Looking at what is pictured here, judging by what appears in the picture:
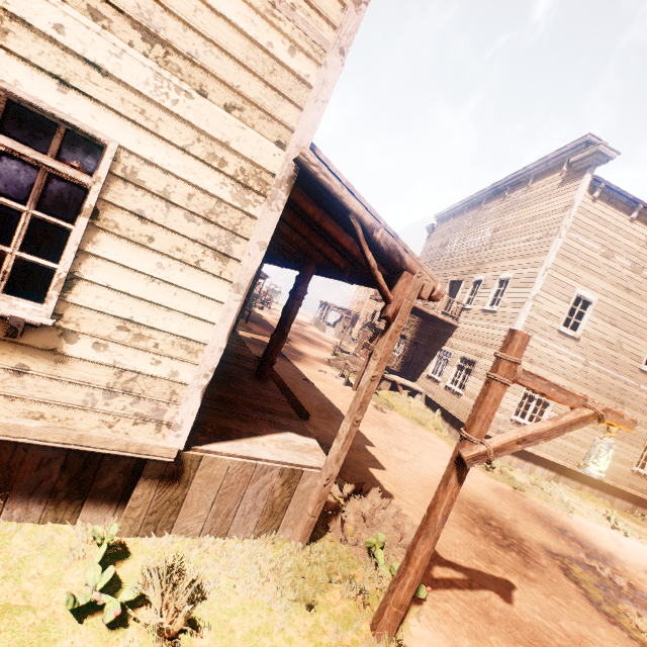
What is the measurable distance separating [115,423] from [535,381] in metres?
3.96

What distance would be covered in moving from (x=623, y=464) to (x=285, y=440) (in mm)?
16151

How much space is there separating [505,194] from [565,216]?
539 centimetres

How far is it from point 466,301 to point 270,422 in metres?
14.5

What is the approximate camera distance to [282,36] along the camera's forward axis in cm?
280

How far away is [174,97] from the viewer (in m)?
2.56

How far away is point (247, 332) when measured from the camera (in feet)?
57.2

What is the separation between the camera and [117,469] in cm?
313

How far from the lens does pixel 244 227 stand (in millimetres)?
3004

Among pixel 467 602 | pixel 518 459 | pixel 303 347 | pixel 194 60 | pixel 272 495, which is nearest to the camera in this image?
pixel 194 60

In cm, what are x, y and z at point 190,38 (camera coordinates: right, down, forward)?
(-104, -223, 253)

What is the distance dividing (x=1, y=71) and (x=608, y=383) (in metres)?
17.6

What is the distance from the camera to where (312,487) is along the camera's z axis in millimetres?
4008

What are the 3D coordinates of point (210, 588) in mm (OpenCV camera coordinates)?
(-1039, 2447, 2982)

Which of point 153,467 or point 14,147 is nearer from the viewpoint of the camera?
point 14,147

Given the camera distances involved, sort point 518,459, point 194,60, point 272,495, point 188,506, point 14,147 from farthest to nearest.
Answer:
point 518,459 → point 272,495 → point 188,506 → point 194,60 → point 14,147

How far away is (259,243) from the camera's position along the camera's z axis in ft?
10.1

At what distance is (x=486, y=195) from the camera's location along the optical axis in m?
18.6

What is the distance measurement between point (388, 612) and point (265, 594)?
4.07 feet

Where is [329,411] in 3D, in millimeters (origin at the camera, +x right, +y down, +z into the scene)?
(170, 2702, 9883)

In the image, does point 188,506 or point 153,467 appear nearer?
point 153,467

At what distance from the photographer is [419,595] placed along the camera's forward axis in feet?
12.6

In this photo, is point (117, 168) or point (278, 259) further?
point (278, 259)
